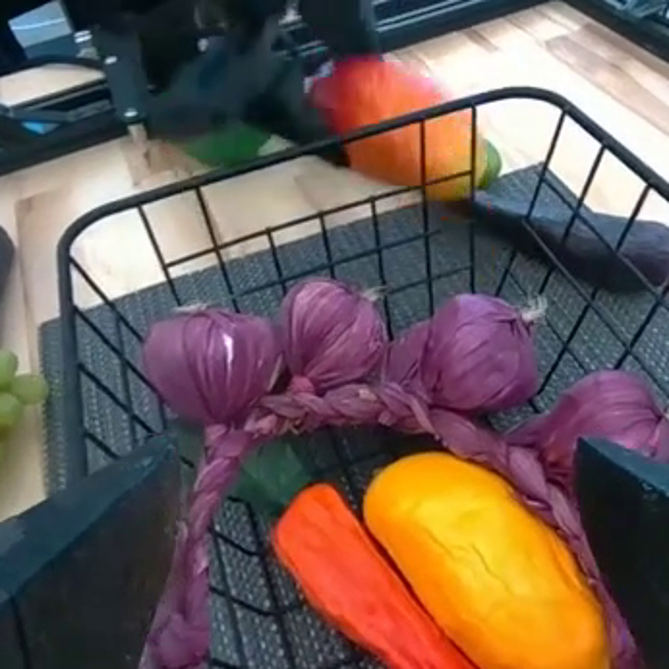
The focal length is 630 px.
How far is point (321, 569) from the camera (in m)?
0.246
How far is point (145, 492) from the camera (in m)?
0.087
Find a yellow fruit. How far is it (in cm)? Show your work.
Location: (490, 552)
Opposite edges: (438, 626), (556, 534)
Apparent size = sqrt((556 - 438)**2 + (626 - 534)**2) = 150 px
True size ~ 5.2 cm
Depth = focal length * true size / apparent size = 630 * 5.2 / 150 = 21.8 cm
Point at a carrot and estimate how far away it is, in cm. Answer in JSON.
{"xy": [362, 579], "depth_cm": 24.1}
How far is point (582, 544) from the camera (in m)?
0.214
